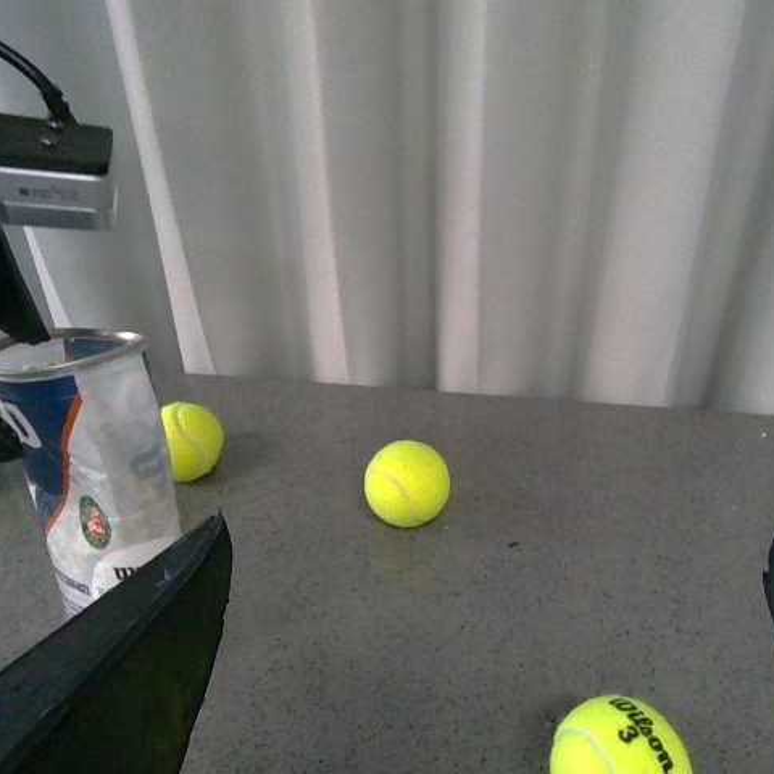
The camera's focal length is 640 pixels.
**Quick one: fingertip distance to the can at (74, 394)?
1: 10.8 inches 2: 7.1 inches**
1: 10.8 inches

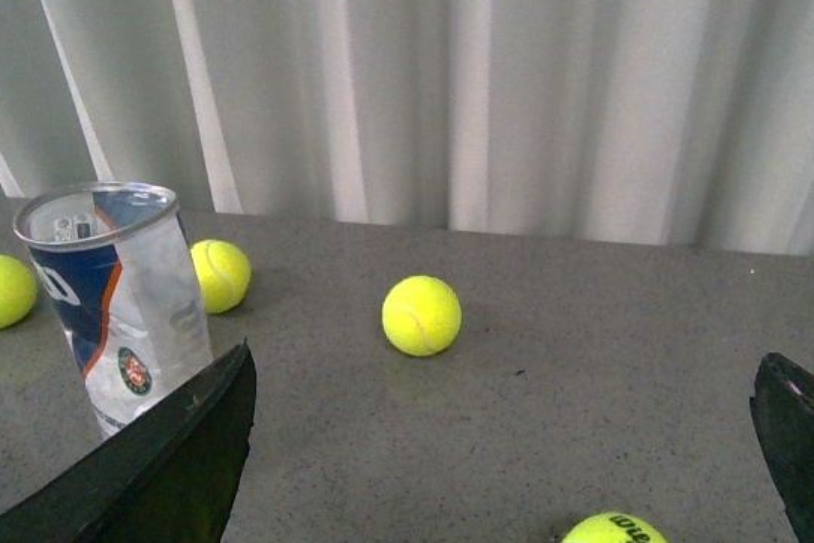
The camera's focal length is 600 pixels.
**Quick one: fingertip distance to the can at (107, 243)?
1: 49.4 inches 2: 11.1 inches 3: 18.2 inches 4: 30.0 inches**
2: 11.1 inches

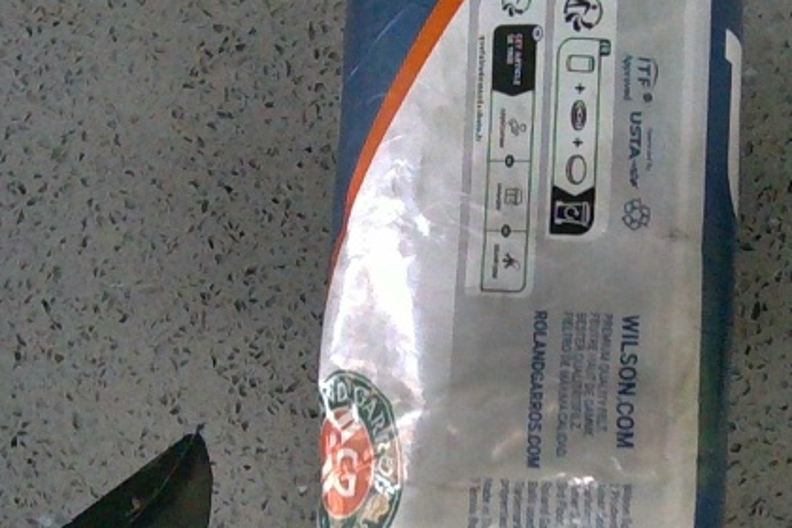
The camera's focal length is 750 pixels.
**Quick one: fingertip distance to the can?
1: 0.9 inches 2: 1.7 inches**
1: 0.9 inches

